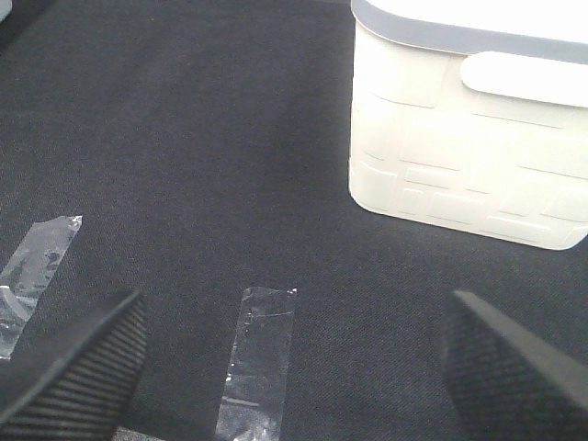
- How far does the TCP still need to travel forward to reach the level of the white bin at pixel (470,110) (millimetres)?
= 202
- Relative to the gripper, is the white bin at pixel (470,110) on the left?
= No.
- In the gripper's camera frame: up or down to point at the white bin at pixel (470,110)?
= up
